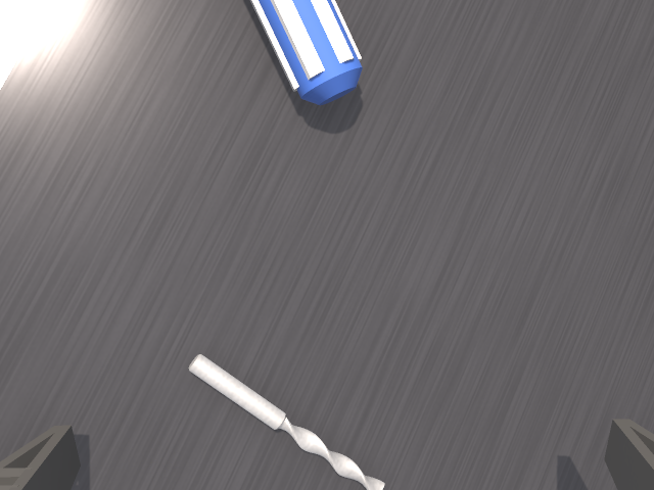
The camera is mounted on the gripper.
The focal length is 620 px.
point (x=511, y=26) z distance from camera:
155 mm
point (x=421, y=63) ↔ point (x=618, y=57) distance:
57 mm
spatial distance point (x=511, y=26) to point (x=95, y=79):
100 mm
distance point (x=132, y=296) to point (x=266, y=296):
28 mm
